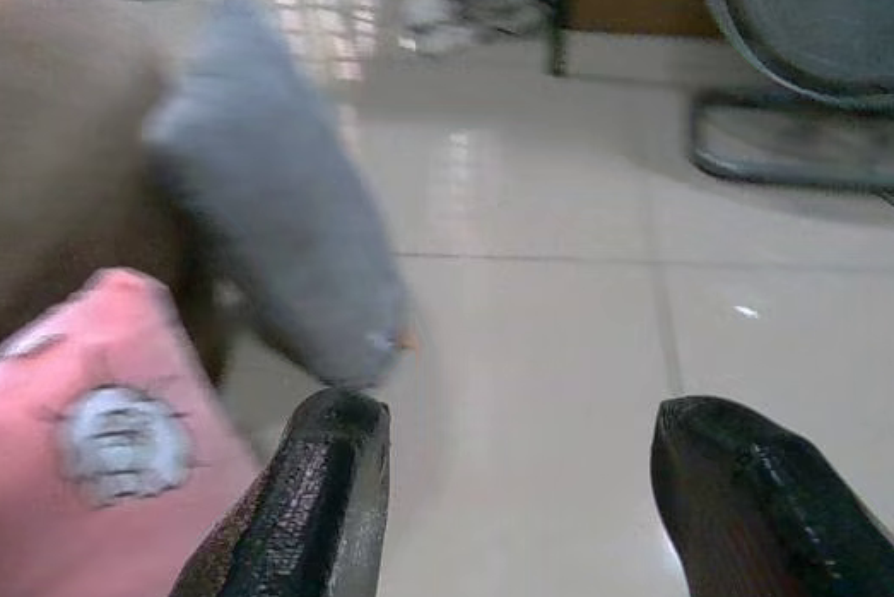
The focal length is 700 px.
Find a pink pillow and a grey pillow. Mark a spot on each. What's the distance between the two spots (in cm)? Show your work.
Pink pillow: at (84, 461), depth ≈ 39.3 cm
Grey pillow: at (243, 142), depth ≈ 55.3 cm
Offset in the image plane ≈ 23.5 cm
Depth offset = 55.3 − 39.3 = 16.0 cm
Total distance = √(offset in the image plane² + depth offset²) = √(23.5² + 16.0²) = 28.4 cm
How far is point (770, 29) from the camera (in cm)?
92.0
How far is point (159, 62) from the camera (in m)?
0.631
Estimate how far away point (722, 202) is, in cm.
98.4
